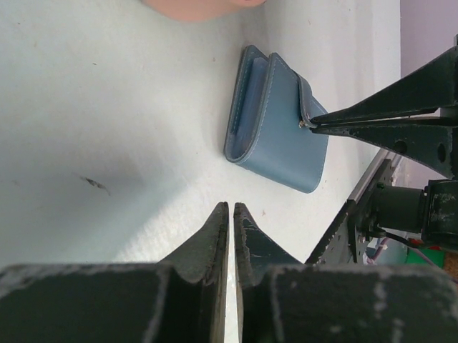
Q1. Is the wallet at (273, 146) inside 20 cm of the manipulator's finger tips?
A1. yep

